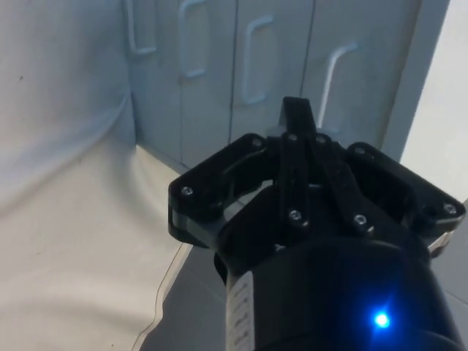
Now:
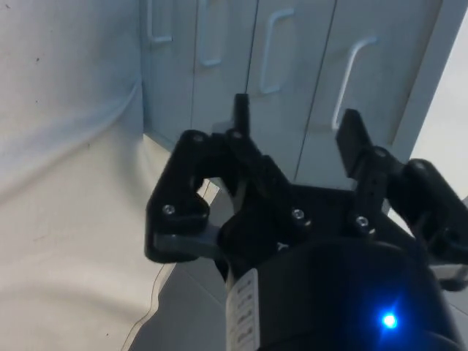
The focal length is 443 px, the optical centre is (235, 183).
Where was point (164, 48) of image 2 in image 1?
[150, 59]
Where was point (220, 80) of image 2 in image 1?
[206, 90]
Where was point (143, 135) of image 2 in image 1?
[136, 147]
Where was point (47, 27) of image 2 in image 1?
[29, 45]
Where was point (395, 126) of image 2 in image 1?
[380, 133]
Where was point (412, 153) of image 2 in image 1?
[398, 161]
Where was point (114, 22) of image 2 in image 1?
[98, 35]
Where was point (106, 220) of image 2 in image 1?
[103, 233]
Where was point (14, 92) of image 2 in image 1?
[0, 112]
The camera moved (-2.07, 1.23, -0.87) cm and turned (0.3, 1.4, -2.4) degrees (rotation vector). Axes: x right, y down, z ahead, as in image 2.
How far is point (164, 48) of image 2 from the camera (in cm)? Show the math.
Match in image 1: (150, 59)
Lens distortion: small
Corrected for the turn = (150, 59) rotated by (-0.3, -1.4, 2.4) degrees = (144, 57)
Shift in x = 144 - 164 = -20 px
Pixels from centre = 144 - 235 = -91 px
Depth = (focal length * move right - pixels from centre * move ahead) / shift = (443 * (-2.07) - (-91) * (-0.87)) / (-20) = (-917.01 - 79.17) / (-20) = -996.18 / (-20) = 49.8 cm
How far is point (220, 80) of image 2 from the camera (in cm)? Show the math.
Match in image 1: (206, 90)
Lens distortion: small
Corrected for the turn = (206, 90) rotated by (-0.3, -1.4, 2.4) degrees = (199, 91)
Shift in x = 199 - 220 = -21 px
Pixels from centre = 199 - 235 = -36 px
Depth = (focal length * move right - pixels from centre * move ahead) / shift = (443 * (-2.07) - (-36) * (-0.87)) / (-21) = (-917.01 - 31.32) / (-21) = -948.33 / (-21) = 45.2 cm
